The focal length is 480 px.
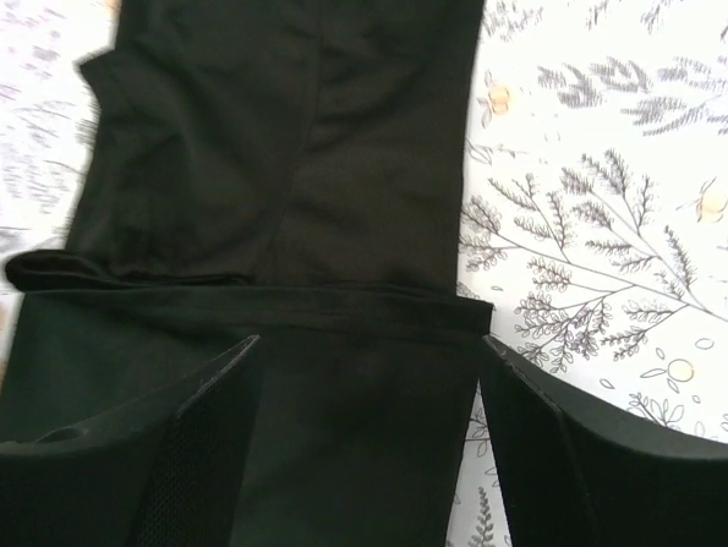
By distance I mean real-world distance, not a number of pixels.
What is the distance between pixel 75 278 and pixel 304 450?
14.4cm

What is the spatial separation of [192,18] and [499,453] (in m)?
0.273

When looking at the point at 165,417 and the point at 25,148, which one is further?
the point at 25,148

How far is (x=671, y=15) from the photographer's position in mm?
206

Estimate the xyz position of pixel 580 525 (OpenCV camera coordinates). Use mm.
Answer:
(35, 40, 75)

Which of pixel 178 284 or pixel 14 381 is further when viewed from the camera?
pixel 14 381

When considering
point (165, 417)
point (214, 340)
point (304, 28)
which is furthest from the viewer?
point (304, 28)

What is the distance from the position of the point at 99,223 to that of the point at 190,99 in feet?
0.270

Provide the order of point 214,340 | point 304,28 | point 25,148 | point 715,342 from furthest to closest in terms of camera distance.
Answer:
point 25,148, point 304,28, point 214,340, point 715,342

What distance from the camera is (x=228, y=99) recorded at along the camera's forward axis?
0.828 ft

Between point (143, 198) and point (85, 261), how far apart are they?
0.043 metres

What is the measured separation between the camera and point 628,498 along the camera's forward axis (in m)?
0.060

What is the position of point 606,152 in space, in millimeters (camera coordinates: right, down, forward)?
(104, -52, 205)

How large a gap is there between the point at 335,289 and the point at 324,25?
0.137m

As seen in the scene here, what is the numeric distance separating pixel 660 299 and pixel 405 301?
103 mm

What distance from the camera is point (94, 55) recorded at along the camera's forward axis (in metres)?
0.294

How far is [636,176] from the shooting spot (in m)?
0.199

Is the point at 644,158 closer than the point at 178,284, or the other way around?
the point at 644,158

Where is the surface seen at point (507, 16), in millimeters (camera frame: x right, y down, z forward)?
(68, -122, 227)

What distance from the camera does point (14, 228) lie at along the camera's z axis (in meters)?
0.295

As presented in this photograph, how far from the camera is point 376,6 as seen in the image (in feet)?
0.781

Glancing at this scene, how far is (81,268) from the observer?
0.243m

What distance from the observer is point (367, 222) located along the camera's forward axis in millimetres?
220
